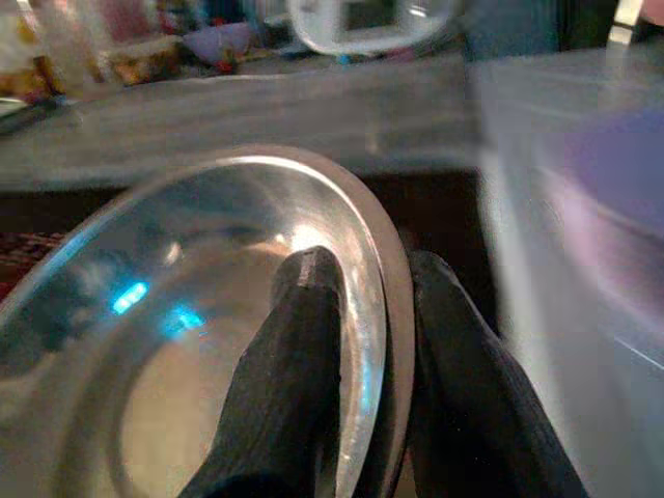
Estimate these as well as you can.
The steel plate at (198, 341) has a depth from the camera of 0.154 m.
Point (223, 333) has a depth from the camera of 0.151 m.
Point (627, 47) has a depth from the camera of 0.488 m.
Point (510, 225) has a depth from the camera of 0.234 m.
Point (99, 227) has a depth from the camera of 0.164 m.
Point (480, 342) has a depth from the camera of 0.066 m.
